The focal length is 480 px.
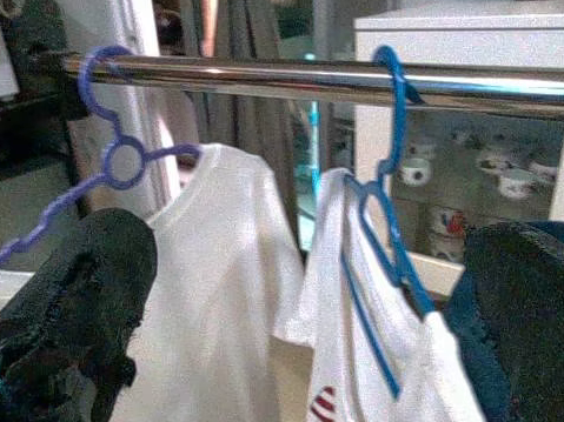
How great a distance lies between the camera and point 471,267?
0.350 feet

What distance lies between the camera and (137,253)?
9.3 cm

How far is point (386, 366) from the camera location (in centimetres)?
26.4

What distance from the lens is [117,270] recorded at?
0.274ft

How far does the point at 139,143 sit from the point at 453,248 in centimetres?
75.8

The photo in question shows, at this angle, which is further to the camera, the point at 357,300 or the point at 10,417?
the point at 357,300

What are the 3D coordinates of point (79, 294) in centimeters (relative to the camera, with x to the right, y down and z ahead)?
(-3.0, 1.2, 7.1)

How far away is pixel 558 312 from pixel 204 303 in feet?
1.283

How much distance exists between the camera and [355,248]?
0.328 m

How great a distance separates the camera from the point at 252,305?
495mm

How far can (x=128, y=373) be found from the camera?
7.9cm

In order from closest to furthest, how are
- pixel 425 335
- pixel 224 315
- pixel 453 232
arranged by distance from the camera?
pixel 425 335 < pixel 224 315 < pixel 453 232

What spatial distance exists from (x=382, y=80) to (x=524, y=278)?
0.161 m

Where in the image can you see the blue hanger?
(386, 198)

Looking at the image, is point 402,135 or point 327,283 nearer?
point 402,135

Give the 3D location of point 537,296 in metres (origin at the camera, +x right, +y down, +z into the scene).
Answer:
(0.043, 0.014, 0.081)

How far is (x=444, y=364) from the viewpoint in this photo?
184 millimetres

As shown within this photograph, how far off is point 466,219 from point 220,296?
62.1cm
